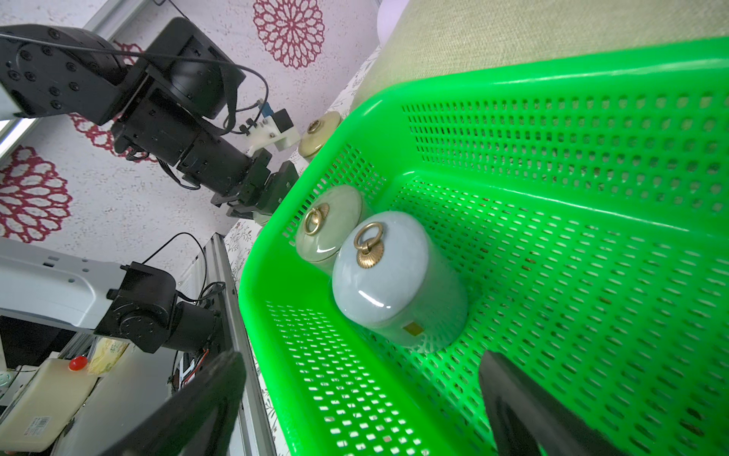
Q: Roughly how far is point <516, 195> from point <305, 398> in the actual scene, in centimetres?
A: 22.9 cm
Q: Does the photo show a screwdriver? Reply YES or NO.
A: NO
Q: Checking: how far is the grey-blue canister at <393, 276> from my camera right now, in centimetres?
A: 16.1 cm
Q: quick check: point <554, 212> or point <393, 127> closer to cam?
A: point <554, 212>
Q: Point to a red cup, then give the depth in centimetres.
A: not found
